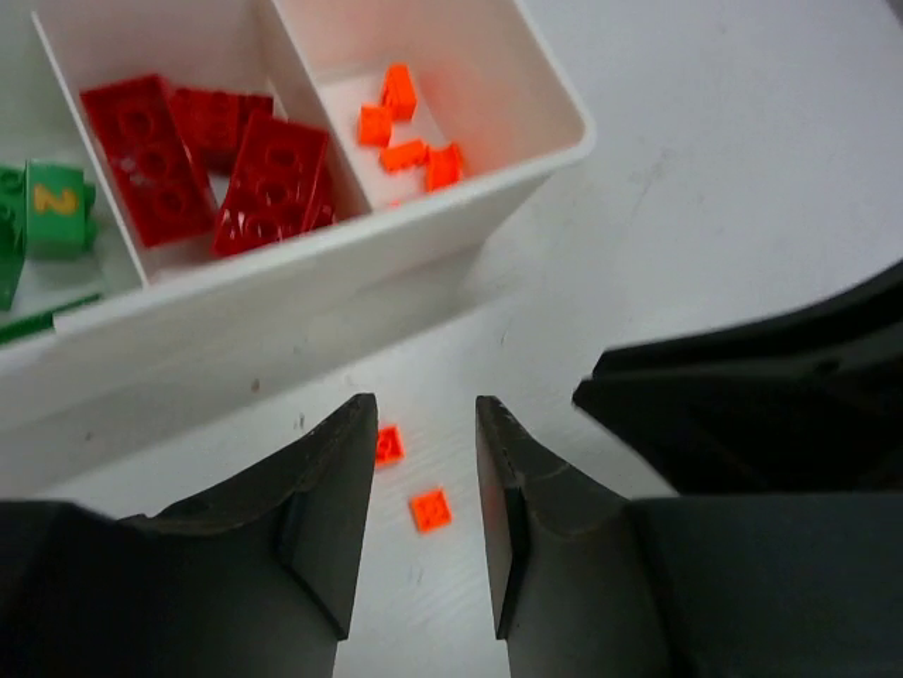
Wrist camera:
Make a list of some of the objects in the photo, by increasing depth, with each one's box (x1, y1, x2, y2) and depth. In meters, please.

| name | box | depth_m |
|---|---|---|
| green toy brick | [24, 161, 96, 260] | 0.216 |
| red toy brick | [213, 112, 329, 256] | 0.221 |
| green toy brick | [0, 294, 102, 345] | 0.221 |
| red toy brick | [80, 75, 216, 247] | 0.230 |
| red toy brick | [313, 167, 336, 230] | 0.230 |
| red toy brick | [171, 88, 274, 174] | 0.249 |
| small orange cube | [375, 427, 405, 468] | 0.251 |
| small orange cube | [409, 489, 453, 534] | 0.256 |
| white divided bin | [0, 0, 595, 428] | 0.258 |
| small orange cube | [358, 106, 392, 147] | 0.282 |
| small orange cube | [381, 64, 418, 121] | 0.286 |
| small orange cube | [380, 140, 428, 172] | 0.289 |
| small orange cube | [425, 143, 463, 192] | 0.293 |

